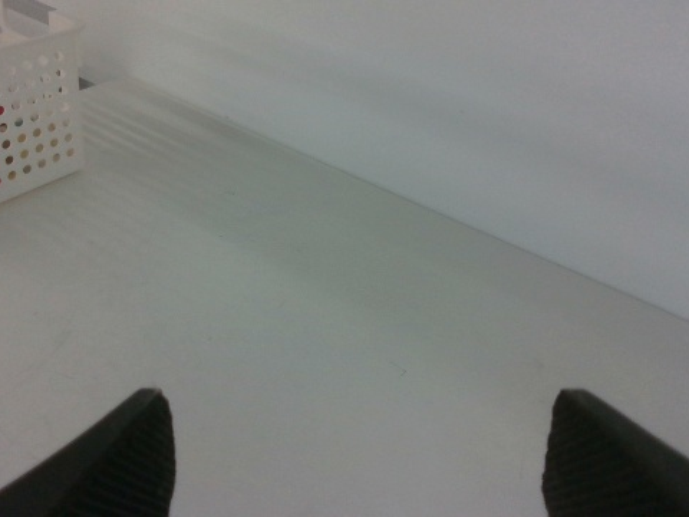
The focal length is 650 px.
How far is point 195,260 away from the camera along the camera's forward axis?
563mm

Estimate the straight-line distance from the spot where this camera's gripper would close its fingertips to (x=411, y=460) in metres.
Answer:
0.326

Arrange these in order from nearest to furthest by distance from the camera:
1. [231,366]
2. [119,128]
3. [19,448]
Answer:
[19,448]
[231,366]
[119,128]

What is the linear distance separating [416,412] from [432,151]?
0.289m

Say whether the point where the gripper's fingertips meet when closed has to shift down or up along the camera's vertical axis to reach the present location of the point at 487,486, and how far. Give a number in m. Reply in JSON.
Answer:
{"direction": "down", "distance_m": 0.113}

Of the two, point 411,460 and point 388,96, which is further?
point 388,96

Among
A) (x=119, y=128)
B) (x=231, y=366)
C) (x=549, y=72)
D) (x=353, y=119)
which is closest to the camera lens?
(x=231, y=366)

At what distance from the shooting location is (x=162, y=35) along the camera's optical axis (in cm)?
79.8

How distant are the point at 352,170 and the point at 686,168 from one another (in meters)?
0.331

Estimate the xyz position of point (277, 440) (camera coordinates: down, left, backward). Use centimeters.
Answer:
(12.0, 4.4, -42.9)

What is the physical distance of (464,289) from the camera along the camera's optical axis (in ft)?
1.885

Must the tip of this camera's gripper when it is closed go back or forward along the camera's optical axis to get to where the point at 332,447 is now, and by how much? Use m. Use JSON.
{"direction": "forward", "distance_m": 0.309}

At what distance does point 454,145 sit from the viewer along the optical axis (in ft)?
2.067

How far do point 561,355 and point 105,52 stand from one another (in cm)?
71.2

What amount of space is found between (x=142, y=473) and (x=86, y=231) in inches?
20.63

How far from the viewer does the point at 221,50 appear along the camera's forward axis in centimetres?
75.2

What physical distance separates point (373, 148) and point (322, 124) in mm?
69

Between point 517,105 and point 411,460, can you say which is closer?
point 411,460

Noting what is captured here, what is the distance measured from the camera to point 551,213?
604 millimetres

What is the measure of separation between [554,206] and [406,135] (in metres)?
0.160

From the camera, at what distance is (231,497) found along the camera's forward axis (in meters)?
0.392

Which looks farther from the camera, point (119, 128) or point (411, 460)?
point (119, 128)

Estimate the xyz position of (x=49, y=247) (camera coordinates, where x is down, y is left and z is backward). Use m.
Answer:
(-0.009, 0.255, -0.558)

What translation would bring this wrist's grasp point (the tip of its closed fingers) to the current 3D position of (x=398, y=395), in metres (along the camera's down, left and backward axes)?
(0.067, -0.035, -0.350)

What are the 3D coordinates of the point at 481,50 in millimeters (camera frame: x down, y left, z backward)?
(-180, -119, -567)

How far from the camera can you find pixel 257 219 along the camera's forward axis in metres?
0.624

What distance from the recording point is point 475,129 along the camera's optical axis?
0.608m
